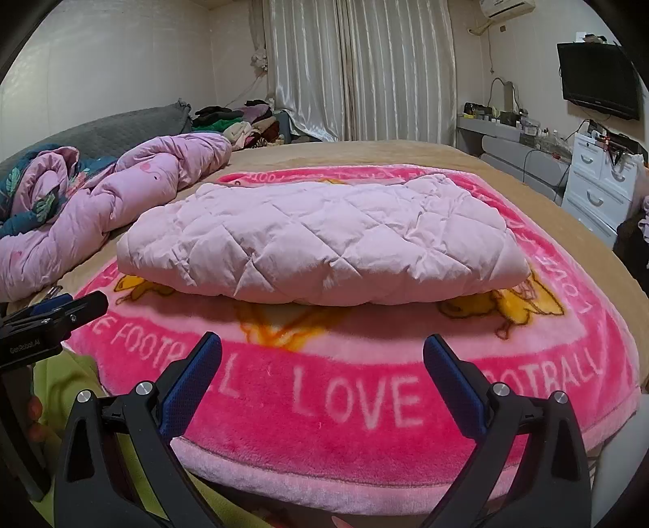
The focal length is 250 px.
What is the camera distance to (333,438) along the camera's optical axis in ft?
0.554

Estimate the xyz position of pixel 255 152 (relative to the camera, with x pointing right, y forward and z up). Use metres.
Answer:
(-0.477, 1.607, 0.814)

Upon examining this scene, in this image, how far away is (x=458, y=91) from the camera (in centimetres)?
205.8

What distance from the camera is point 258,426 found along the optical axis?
0.588 ft

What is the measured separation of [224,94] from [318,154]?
2184 millimetres

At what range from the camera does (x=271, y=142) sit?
2.241 metres

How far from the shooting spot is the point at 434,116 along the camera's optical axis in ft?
7.452

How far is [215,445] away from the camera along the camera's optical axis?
0.163 meters

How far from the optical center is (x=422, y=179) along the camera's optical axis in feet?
1.292

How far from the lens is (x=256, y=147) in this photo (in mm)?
1803

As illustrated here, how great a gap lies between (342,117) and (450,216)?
2.626m

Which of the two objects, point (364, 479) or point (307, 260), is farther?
point (307, 260)

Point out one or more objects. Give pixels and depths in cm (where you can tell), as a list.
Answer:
- desk [506, 138]: 154.4 cm
- wall TV [599, 77]

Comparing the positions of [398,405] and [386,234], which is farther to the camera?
[386,234]

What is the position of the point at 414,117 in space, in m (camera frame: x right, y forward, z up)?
(1.050, 2.342, 1.695)

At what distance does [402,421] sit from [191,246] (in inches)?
11.53

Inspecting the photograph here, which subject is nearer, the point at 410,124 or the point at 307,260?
the point at 307,260

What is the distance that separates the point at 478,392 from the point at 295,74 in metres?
3.041
